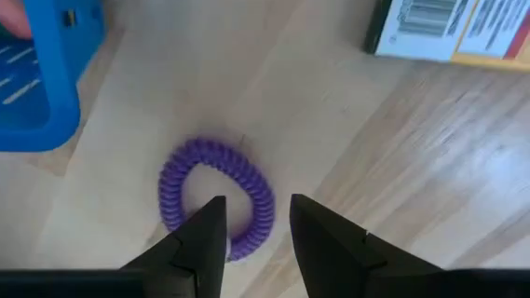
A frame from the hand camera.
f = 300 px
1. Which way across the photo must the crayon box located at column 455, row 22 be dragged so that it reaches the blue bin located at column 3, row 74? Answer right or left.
Left
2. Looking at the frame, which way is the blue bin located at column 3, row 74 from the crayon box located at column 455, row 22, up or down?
Down
